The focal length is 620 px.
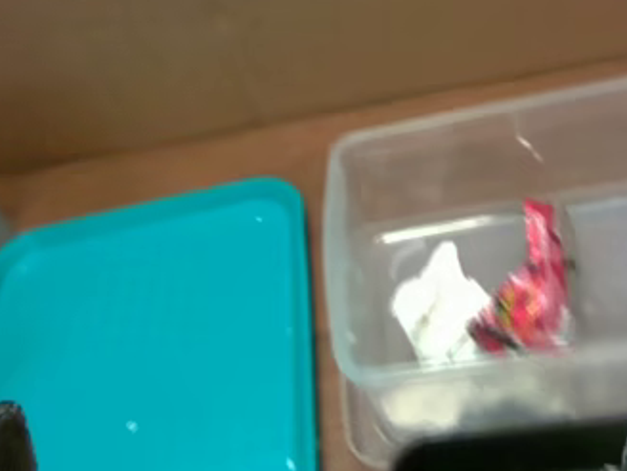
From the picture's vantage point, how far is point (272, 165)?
59.3 cm

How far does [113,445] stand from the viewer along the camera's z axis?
423 mm

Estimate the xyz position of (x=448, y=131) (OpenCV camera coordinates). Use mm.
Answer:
(91, -70, 413)

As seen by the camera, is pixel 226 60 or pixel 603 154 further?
pixel 226 60

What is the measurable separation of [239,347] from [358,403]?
0.340 feet

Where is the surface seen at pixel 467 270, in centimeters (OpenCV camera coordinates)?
(11.0, 2.5, 44.2)

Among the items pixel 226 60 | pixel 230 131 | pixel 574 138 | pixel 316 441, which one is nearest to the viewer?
pixel 316 441

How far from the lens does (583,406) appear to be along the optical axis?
319mm

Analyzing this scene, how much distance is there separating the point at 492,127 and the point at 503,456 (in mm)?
208

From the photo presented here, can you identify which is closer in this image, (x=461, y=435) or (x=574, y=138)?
(x=461, y=435)

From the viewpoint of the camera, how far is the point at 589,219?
0.449 meters

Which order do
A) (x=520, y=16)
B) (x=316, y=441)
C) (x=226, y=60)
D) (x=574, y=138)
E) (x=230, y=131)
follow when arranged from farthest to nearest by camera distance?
1. (x=230, y=131)
2. (x=226, y=60)
3. (x=520, y=16)
4. (x=574, y=138)
5. (x=316, y=441)

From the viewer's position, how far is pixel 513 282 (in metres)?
0.389

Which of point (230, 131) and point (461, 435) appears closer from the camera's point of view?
point (461, 435)

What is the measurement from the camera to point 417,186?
1.483 ft

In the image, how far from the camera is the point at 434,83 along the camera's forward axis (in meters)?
0.600

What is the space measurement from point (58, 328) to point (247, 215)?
181 mm

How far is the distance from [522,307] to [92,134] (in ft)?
1.595

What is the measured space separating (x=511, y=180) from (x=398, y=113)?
180mm

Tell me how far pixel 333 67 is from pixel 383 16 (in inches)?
2.79

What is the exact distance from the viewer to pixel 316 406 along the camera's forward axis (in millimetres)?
403

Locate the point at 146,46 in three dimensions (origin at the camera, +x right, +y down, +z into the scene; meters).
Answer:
(-0.157, -0.177, 0.578)

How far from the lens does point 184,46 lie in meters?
0.577
